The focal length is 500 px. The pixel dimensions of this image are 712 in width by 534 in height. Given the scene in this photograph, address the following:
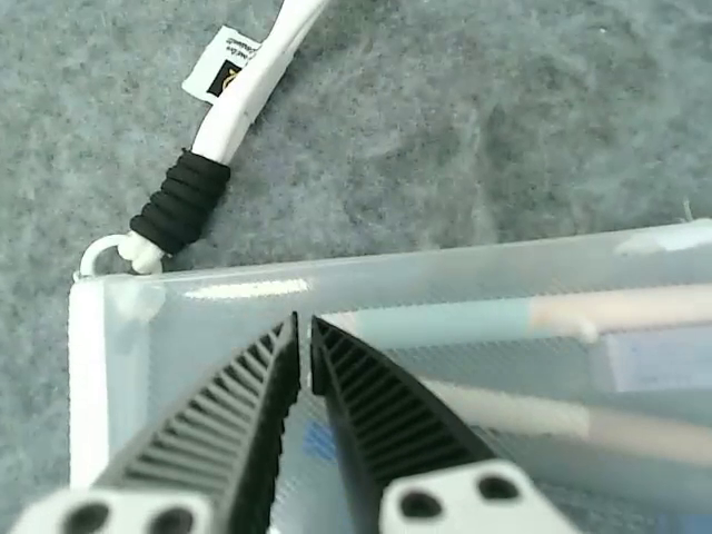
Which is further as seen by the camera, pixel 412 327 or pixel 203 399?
pixel 412 327

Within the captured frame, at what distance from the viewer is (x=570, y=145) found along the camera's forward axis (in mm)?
160

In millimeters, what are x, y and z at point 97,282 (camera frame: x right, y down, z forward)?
(-81, 3, 159)

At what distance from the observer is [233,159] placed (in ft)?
0.55

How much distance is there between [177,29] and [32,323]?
11.1 cm

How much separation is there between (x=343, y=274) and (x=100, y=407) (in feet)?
0.28

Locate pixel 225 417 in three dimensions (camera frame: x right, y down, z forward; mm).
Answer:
(-25, 28, 96)

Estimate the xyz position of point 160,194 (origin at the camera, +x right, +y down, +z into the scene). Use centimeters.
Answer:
(-6.1, -2.5, 15.9)

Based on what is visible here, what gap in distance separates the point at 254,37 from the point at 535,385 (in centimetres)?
14.7

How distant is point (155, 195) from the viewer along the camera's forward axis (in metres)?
0.16

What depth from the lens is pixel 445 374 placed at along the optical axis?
0.502 ft

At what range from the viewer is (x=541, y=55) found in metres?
0.17

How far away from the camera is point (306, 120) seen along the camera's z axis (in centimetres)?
16.9

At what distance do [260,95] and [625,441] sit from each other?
0.504 feet

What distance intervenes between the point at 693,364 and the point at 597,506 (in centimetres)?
5.0

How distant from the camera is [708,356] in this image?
146 mm

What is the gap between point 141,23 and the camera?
17.9 centimetres

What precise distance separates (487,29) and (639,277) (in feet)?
0.31

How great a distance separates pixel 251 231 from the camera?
0.16m

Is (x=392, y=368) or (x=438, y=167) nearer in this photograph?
(x=392, y=368)

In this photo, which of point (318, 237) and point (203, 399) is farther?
point (318, 237)
